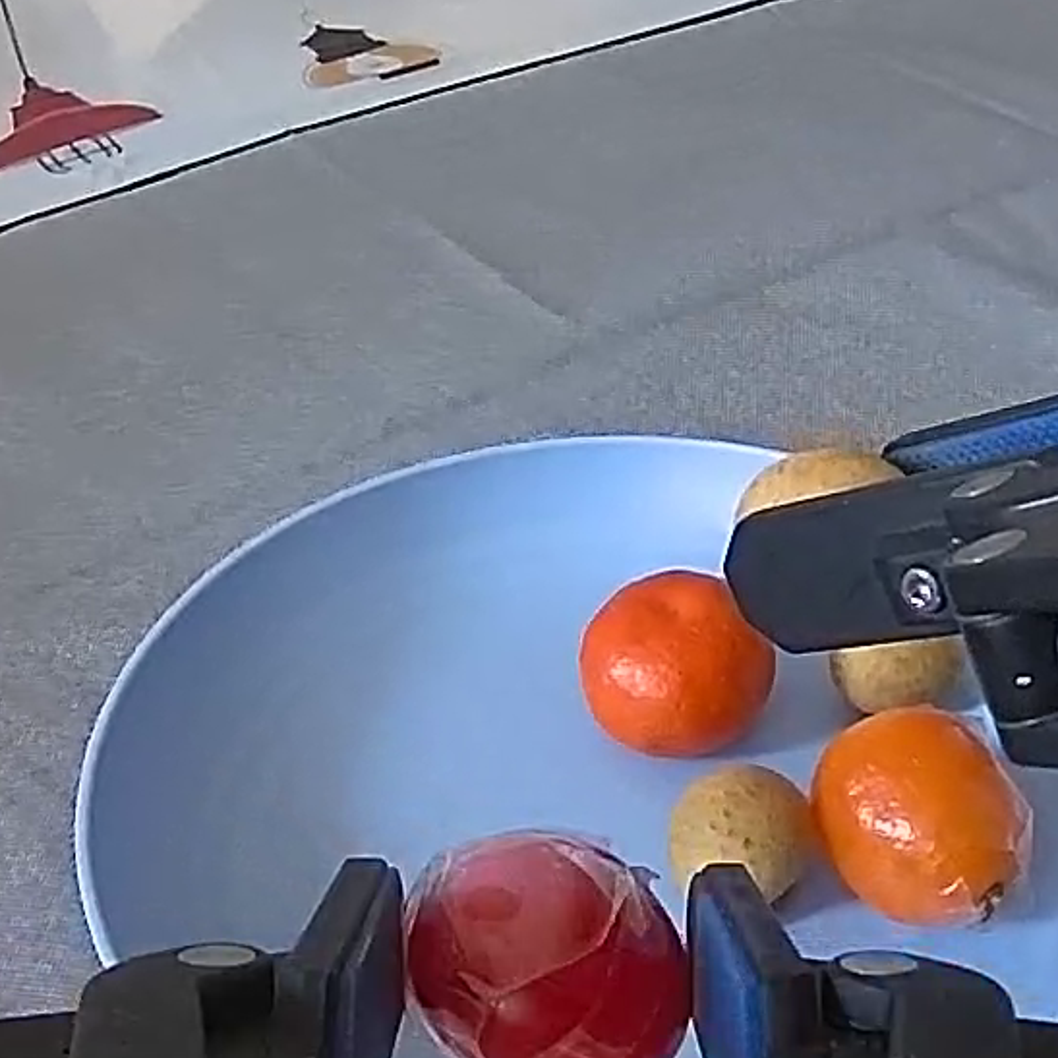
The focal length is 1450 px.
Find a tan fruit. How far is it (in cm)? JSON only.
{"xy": [739, 817], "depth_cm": 24.2}
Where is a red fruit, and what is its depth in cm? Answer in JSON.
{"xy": [546, 956], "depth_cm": 13.3}
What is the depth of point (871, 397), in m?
0.39
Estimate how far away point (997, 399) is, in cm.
39.0
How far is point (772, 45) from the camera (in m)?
0.62
